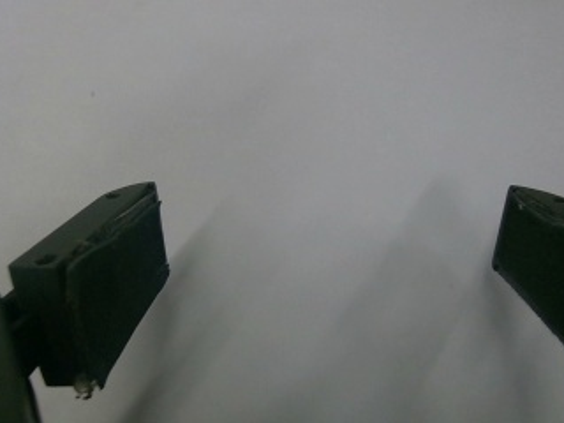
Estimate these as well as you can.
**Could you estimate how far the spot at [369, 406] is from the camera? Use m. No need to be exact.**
0.10

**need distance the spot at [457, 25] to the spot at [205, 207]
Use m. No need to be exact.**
0.12

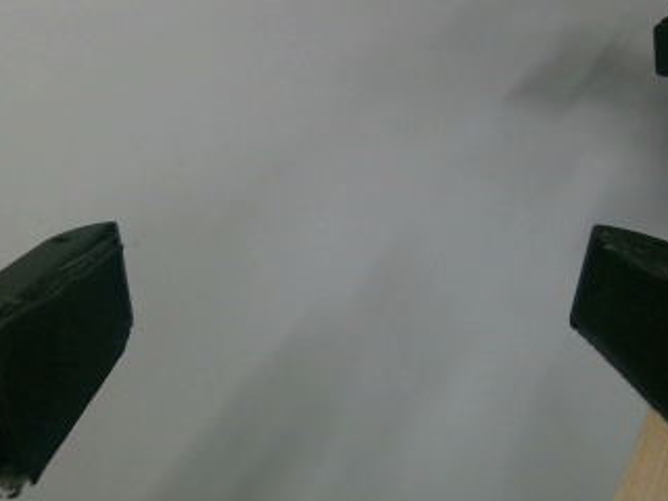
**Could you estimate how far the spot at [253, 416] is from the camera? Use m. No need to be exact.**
0.14

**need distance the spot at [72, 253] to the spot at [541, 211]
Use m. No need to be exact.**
0.19

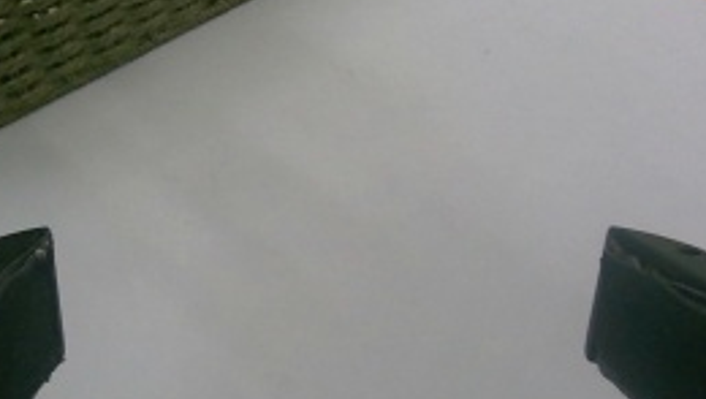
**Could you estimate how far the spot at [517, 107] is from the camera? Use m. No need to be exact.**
0.32

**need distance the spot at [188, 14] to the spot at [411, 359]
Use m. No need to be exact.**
0.24

